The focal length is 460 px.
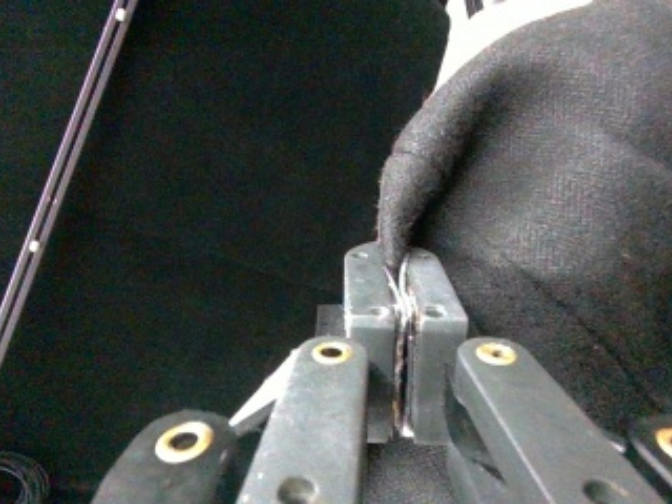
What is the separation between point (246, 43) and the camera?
3.780 feet

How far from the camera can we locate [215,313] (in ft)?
4.30

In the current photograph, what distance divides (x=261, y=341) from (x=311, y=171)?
1.744 ft

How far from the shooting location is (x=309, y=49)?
47.96 inches

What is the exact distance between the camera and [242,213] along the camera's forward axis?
4.150ft

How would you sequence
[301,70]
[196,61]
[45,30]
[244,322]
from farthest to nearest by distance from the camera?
[244,322]
[301,70]
[196,61]
[45,30]

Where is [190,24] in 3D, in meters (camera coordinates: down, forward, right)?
(-0.543, 1.091, -0.347)

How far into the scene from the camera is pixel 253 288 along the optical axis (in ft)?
4.38

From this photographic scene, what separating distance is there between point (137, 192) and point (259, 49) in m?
0.47

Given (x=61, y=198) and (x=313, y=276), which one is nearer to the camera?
(x=61, y=198)

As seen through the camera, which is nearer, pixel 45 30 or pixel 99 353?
pixel 45 30

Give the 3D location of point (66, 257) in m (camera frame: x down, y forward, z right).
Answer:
(0.013, 1.121, -0.655)

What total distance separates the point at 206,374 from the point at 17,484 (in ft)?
1.75

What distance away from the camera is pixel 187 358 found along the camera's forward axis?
4.312 feet

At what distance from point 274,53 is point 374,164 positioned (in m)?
0.42

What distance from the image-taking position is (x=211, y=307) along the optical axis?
1302 mm

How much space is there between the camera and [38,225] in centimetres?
102.9
